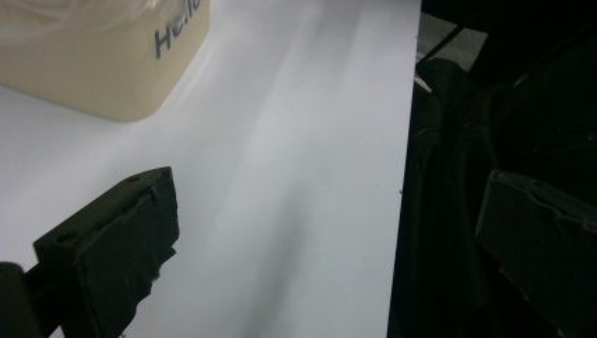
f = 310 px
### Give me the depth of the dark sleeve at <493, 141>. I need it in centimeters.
Looks like 23.2 cm.

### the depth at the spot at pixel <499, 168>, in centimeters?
I'd estimate 21.9 cm.

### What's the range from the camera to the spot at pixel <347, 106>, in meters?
Roughly 0.270 m from the viewpoint.

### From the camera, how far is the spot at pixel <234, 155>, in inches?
Close to 8.9 in.

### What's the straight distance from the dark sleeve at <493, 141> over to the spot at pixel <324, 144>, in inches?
I'd say 5.1 in.

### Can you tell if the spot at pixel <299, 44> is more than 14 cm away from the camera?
Yes

